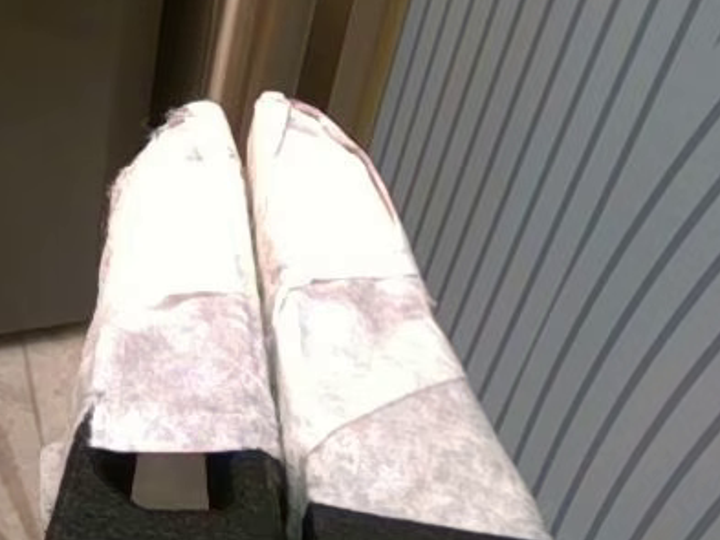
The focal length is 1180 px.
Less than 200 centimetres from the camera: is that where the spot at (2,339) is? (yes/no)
yes

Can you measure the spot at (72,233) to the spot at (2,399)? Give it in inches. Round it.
approx. 6 inches

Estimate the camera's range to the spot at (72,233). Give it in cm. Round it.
approx. 87 centimetres

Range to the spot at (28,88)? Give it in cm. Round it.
approx. 76 centimetres

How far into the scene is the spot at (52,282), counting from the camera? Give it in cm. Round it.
approx. 90 centimetres

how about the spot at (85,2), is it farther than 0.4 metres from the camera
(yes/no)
yes

